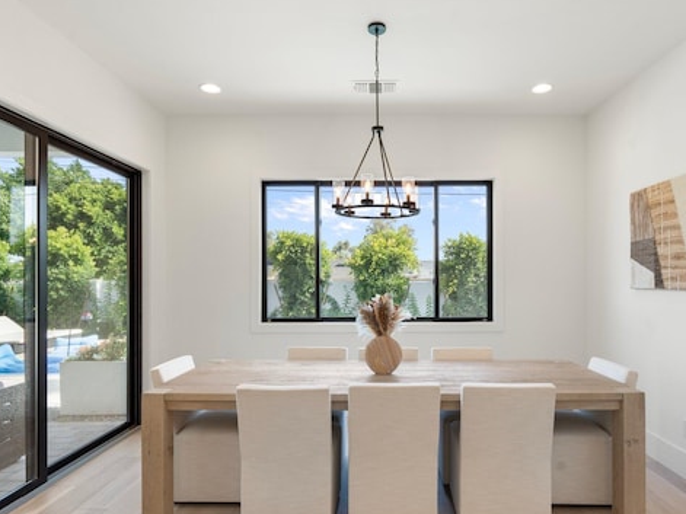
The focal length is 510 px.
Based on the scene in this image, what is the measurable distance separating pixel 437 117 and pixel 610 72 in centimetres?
152

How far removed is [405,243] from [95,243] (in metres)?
2.61

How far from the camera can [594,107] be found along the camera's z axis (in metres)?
4.40

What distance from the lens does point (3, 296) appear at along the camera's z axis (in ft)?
9.68

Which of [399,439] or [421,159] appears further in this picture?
[421,159]

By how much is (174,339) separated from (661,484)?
406 centimetres

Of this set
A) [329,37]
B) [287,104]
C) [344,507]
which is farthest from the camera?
[287,104]

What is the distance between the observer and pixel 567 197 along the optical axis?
4.63 meters

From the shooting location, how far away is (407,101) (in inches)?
171

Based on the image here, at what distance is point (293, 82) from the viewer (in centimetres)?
402

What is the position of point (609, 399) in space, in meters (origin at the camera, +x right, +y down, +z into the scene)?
(1.32, 0.71, 2.40)

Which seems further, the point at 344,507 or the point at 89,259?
the point at 89,259

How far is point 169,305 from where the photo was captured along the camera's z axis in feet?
15.9

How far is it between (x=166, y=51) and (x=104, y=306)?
193cm

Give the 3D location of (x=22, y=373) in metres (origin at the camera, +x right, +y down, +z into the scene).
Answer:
(-1.85, 0.68, 3.08)

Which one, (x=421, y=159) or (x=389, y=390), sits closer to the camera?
(x=389, y=390)

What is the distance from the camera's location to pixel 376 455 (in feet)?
7.81

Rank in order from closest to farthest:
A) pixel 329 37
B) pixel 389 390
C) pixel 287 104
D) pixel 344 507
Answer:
1. pixel 389 390
2. pixel 344 507
3. pixel 329 37
4. pixel 287 104

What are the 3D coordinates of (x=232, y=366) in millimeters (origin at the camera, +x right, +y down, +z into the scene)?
(-714, 714, 3349)

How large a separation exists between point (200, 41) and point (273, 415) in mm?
2428

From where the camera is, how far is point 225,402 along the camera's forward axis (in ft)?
8.44

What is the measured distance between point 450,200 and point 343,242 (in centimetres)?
112

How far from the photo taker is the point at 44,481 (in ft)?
10.6
